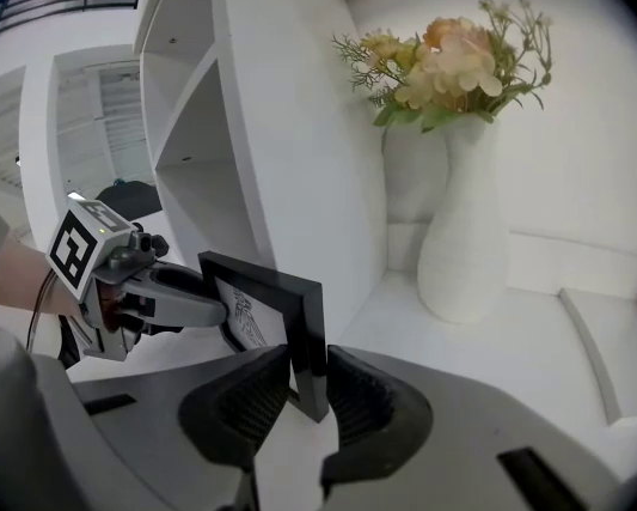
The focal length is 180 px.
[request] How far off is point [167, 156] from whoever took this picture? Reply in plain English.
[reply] Approximately 7.2 inches.
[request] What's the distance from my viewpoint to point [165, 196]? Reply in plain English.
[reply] Roughly 9.1 inches.
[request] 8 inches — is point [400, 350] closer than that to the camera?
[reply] Yes
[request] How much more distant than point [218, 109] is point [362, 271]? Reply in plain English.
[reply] 3.3 inches, approximately.
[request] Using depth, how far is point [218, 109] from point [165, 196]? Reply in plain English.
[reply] I'd say 7.7 inches.
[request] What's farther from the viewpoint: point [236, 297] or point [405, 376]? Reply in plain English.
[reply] Point [236, 297], I'd say.
